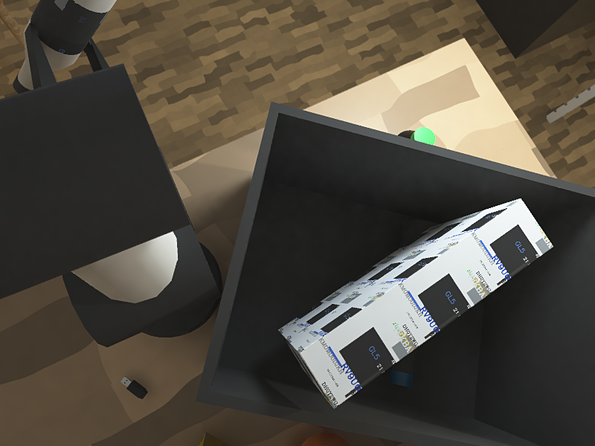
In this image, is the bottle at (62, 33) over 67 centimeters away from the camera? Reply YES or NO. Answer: NO
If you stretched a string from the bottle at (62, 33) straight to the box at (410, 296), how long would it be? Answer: around 47.1 centimeters
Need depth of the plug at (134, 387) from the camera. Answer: around 54.8 centimeters
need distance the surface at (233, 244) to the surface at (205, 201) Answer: around 7.8 centimeters
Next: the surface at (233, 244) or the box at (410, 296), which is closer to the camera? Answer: the box at (410, 296)
